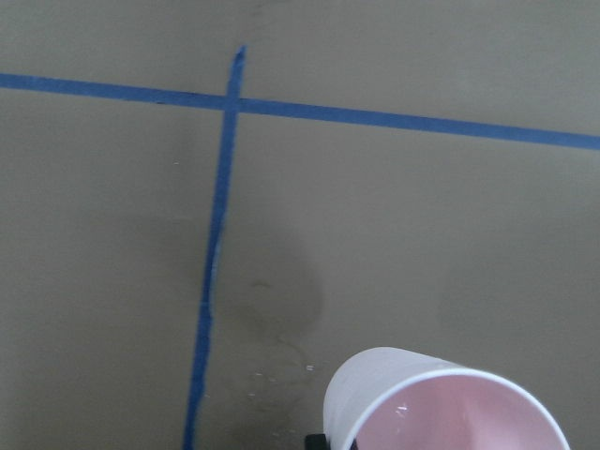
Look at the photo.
Point (16,105) is at a depth of 290 mm.
From where the picture was taken, point (382,111) is about 303 mm away.
Point (16,105) and point (219,37) sit about 143 mm from each other.
The estimated depth of point (286,244) from the camera is 294 mm.
From the lens, point (282,341) is about 291 mm away.
The distance of point (282,341) from point (81,393) is about 135 mm.
Between point (286,244) and point (497,37), the distance is 211 mm.
